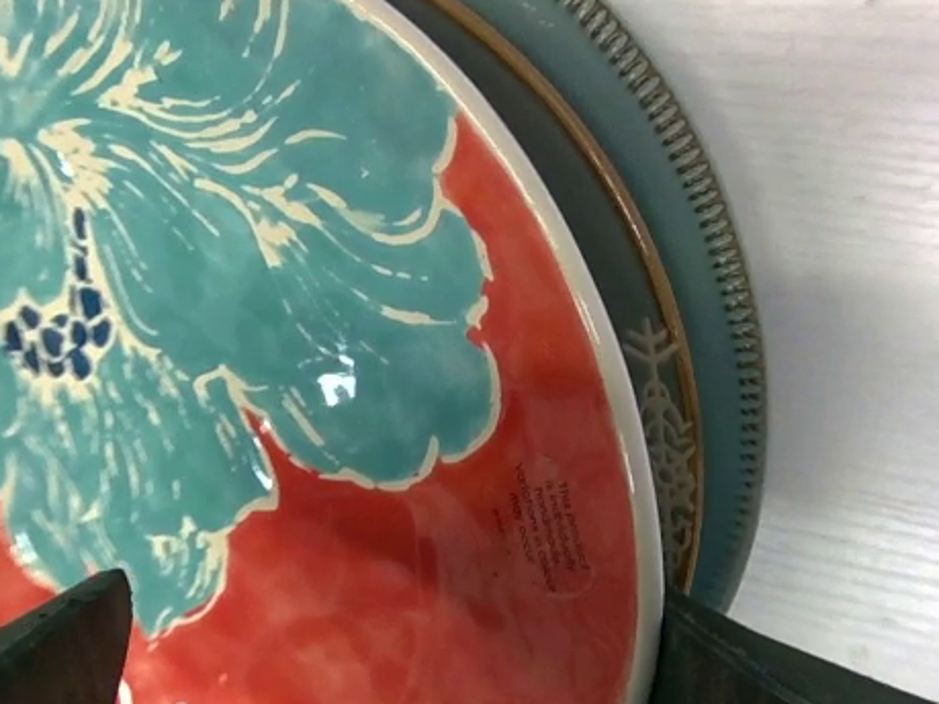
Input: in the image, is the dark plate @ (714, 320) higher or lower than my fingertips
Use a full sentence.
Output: In the image, the dark plate @ (714, 320) appears higher than the fingertips.
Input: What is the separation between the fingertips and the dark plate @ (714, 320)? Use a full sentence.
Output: From the fingertips, the distance to the dark plate @ (714, 320) comes to 3.0 inches.
